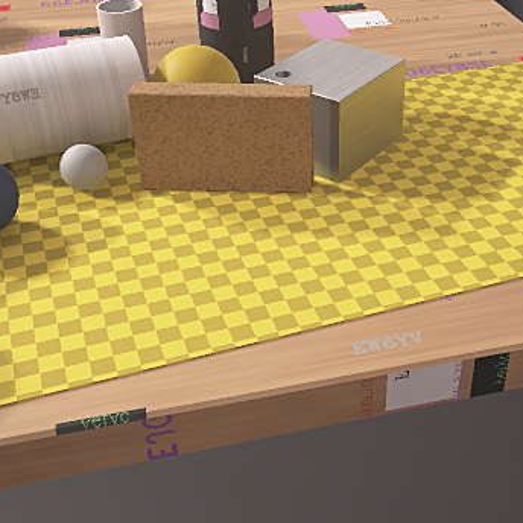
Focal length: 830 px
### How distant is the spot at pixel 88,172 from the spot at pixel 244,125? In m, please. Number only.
0.093

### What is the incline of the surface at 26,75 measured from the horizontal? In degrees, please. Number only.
33

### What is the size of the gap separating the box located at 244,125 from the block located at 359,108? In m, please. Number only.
0.005

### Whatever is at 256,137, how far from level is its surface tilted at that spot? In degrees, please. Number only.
90

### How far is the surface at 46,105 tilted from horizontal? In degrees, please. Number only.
70

